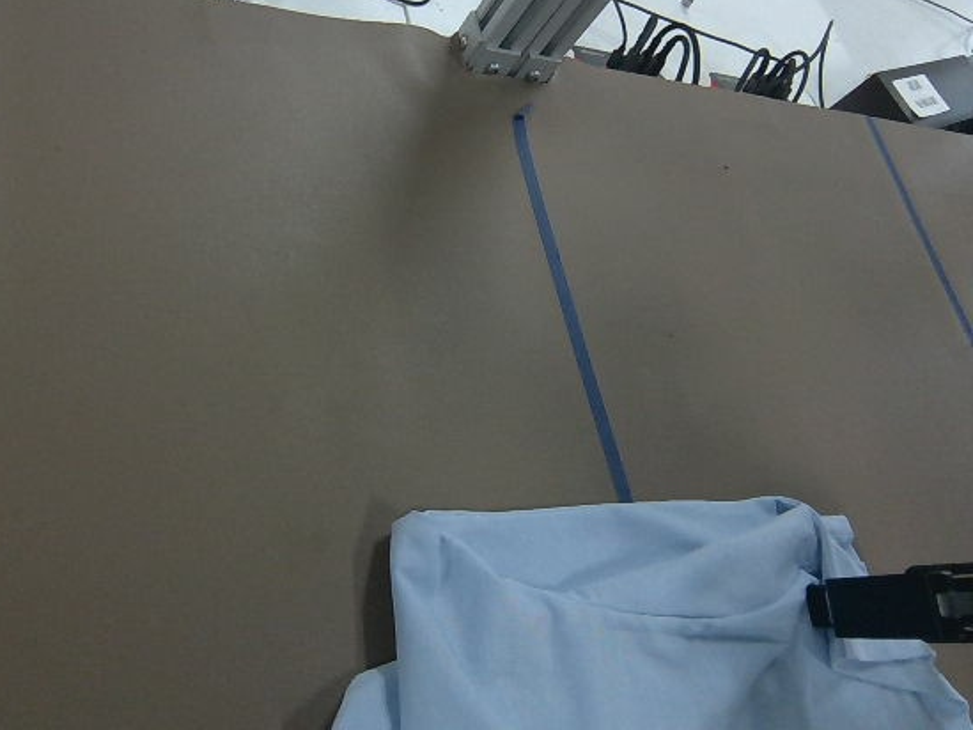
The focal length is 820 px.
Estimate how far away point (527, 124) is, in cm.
54.3
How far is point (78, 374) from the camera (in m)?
0.351
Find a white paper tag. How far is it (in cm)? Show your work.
Location: (924, 100)
Endpoints: (908, 79), (934, 114)
Span in the image = sqrt((934 - 908)**2 + (114 - 79)**2) = 44 px
Physical span ~ 4.7 cm
Depth = focal length * physical span / span in the image = 820 * 4.7 / 44 = 87.6 cm
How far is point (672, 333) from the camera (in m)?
0.513
